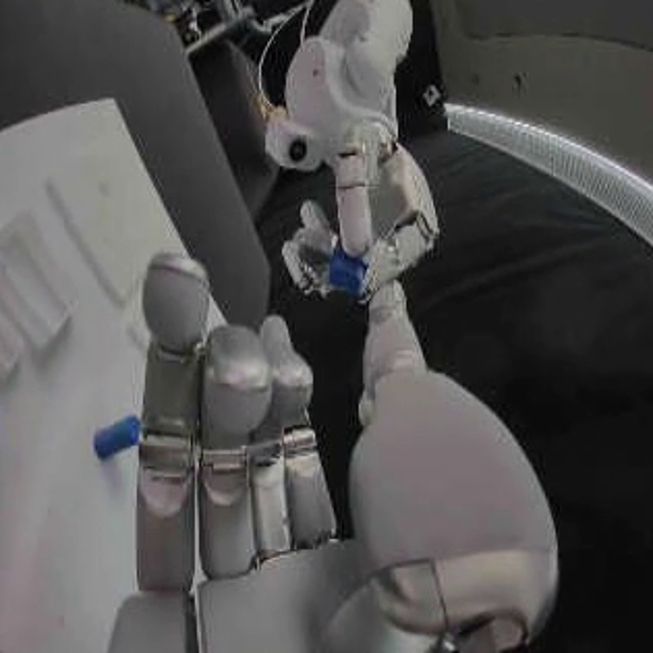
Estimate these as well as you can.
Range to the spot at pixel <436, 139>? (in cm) Close to 253.9 centimeters.
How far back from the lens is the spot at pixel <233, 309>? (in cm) 47.8 centimeters, roughly.
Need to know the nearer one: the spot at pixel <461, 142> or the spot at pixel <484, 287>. The nearer one is the spot at pixel <484, 287>.
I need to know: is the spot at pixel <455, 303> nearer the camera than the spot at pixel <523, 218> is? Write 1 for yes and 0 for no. 1
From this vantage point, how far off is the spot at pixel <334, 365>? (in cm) Roughly 105.7 centimeters from the viewpoint.
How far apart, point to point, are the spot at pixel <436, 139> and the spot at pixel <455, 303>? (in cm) Around 213.7 centimeters, point to point.
